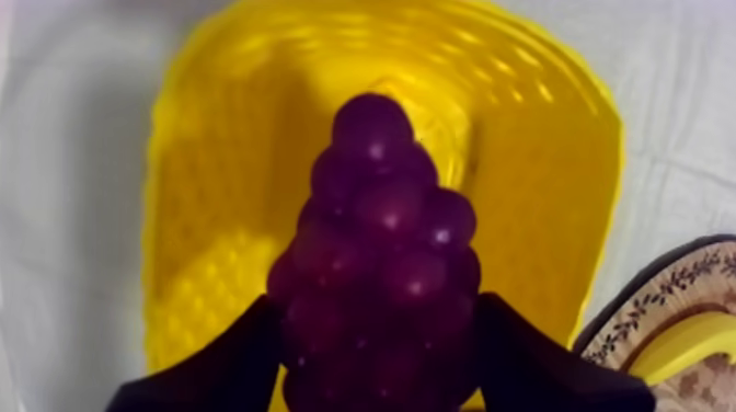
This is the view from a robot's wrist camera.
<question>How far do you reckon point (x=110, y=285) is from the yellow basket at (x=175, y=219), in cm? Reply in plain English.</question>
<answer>~16.6 centimetres</answer>
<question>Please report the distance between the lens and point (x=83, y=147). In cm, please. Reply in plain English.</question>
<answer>It's roughly 26.2 centimetres from the lens.</answer>
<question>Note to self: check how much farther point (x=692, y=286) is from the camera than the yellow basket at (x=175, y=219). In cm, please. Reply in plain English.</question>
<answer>Point (x=692, y=286) sits 9.7 centimetres further back.</answer>
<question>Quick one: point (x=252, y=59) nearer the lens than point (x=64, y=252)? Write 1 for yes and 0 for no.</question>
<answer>1</answer>
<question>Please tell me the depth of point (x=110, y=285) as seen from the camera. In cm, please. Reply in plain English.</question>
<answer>It's 28.5 centimetres away.</answer>
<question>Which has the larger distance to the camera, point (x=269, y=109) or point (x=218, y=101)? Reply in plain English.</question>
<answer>Point (x=269, y=109) is the farther one.</answer>
